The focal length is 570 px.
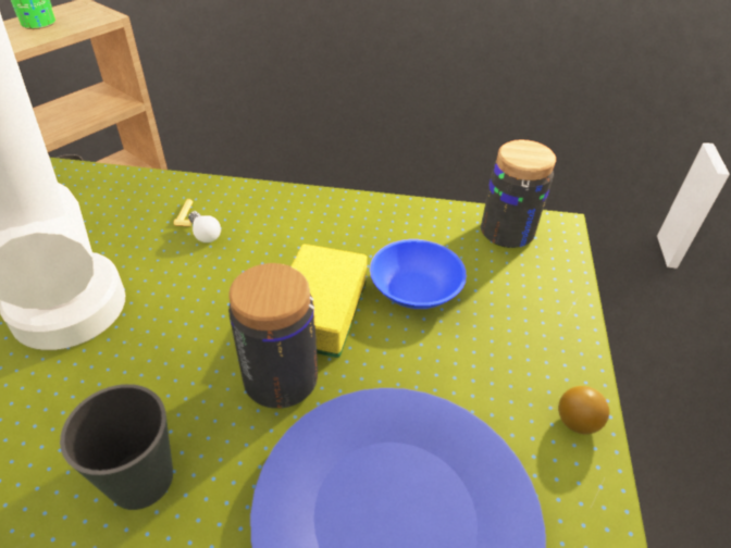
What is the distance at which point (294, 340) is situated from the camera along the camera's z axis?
44.2 centimetres

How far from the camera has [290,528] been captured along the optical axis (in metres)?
0.42

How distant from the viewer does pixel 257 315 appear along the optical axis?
1.380 feet

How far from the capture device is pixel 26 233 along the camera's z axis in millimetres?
459

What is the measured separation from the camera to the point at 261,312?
423mm

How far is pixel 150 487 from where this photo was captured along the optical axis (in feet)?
1.36

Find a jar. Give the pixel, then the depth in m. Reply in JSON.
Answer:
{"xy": [274, 334], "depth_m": 0.431}

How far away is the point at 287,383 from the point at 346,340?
0.10 metres

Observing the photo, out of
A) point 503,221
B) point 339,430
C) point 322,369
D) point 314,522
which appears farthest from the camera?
point 503,221

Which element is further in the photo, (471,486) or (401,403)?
(401,403)

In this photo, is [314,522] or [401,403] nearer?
[314,522]

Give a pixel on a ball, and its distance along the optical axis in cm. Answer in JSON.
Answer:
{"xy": [583, 410], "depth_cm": 47.1}

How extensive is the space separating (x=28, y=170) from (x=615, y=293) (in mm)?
1792

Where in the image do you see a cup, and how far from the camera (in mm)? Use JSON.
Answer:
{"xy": [119, 440], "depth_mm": 447}

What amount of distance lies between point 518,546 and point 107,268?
0.46 metres

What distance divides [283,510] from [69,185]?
1.780 feet

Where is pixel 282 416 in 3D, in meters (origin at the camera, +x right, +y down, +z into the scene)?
(-0.073, 0.125, 0.496)

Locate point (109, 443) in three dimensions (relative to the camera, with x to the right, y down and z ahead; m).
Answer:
(-0.202, 0.133, 0.440)

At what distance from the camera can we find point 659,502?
137.3 cm

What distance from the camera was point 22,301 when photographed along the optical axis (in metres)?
0.49
